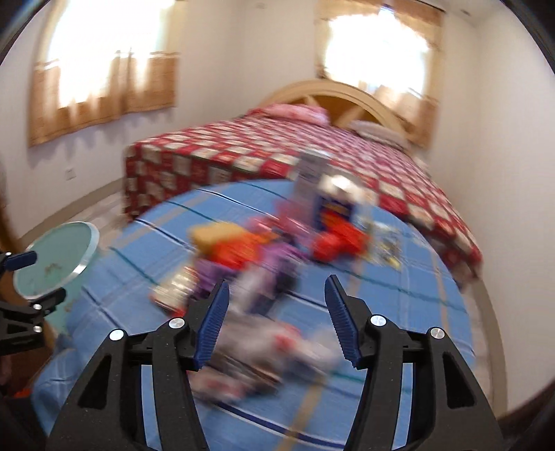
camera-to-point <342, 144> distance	4.1 feet
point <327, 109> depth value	7.1 feet
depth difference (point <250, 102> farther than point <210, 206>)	6.9 feet
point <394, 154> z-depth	4.7 feet
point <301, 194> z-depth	1.3 feet
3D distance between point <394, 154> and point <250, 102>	6.5 feet
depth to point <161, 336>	0.2 feet
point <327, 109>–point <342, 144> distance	4.1 feet
